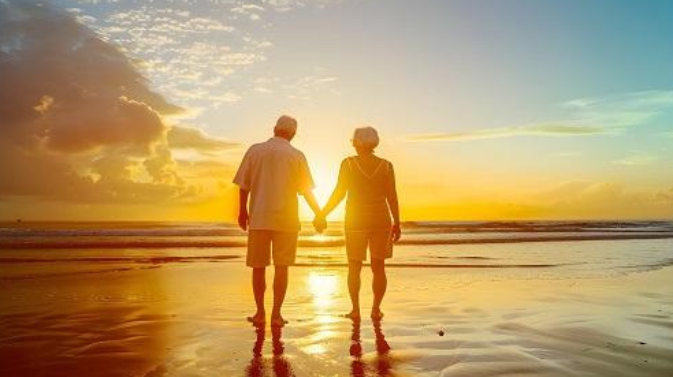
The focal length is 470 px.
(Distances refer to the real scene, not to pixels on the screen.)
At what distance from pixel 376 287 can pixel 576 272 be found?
785 cm

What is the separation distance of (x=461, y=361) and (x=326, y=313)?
8.80 feet

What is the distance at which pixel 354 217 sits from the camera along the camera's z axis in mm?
6481

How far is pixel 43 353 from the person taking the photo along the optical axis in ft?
13.7

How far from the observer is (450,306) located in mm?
7085

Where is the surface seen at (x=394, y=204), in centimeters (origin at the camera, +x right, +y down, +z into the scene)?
(81, 22, 668)

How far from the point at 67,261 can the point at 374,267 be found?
12300 millimetres

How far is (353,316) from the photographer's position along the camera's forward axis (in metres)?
6.13

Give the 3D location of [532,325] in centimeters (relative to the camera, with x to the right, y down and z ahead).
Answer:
(233, 164, 570)

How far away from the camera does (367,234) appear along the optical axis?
6.46 meters

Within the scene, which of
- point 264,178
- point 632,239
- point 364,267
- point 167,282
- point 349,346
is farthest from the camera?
point 632,239

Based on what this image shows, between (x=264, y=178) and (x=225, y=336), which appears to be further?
(x=264, y=178)

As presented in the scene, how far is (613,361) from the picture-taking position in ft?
13.8

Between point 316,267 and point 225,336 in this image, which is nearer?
point 225,336

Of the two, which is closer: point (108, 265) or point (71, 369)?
point (71, 369)

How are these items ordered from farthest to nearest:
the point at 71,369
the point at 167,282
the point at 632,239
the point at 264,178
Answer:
1. the point at 632,239
2. the point at 167,282
3. the point at 264,178
4. the point at 71,369

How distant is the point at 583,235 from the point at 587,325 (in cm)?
3101

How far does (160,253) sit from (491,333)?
52.3ft

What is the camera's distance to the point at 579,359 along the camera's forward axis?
4.22 meters

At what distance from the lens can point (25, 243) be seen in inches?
889

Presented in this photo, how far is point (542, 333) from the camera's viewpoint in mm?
5250

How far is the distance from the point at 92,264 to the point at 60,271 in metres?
2.07

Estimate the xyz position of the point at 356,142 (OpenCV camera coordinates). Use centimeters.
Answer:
(27, -64, 664)
